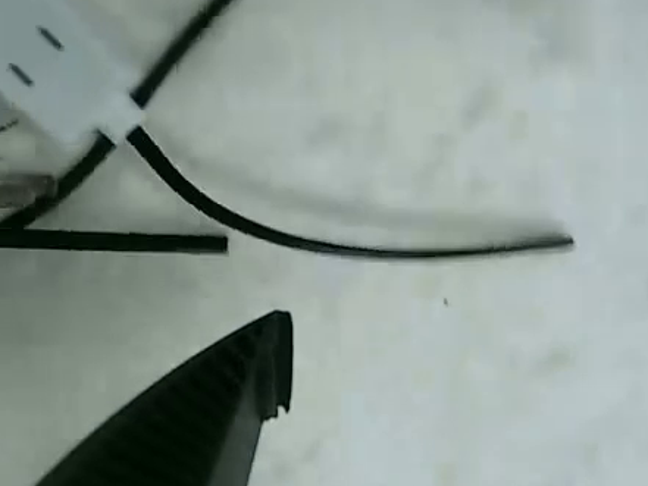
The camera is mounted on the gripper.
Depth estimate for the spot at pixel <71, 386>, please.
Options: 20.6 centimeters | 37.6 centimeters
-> 20.6 centimeters
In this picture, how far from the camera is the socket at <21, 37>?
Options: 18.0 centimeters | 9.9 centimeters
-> 18.0 centimeters
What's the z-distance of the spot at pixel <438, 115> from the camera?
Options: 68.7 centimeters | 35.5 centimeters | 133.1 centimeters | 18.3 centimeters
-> 18.3 centimeters
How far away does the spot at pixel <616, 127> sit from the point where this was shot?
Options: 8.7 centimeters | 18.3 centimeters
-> 18.3 centimeters
